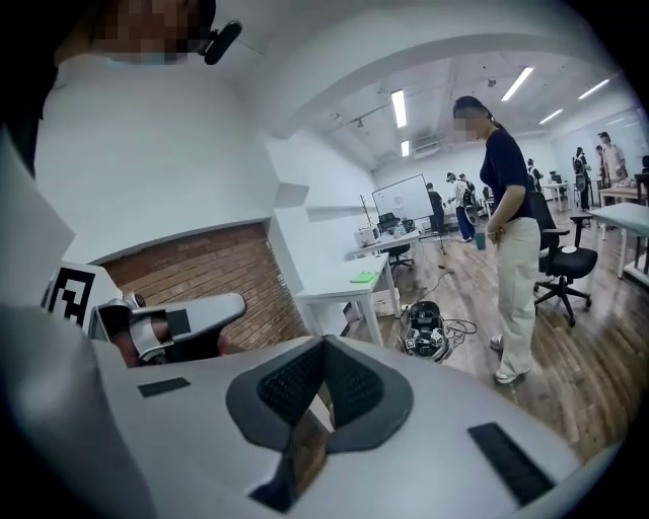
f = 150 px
Distance of the point at [391, 144] from the lens? -> Approximately 3.57 metres.
Report the depth value at the whiteboard at [398, 198]. -> Roughly 2.88 metres.
what depth is the point at [288, 269] at -> Approximately 1.24 metres.
Depth of the point at [416, 188] from the viewer? -> Depth: 2.63 metres.
At what distance from the camera does the point at [190, 195] appear? -> Close to 0.66 metres.
Which is further off, the point at [444, 285] or the point at [294, 337]? -> The point at [444, 285] is the farther one.
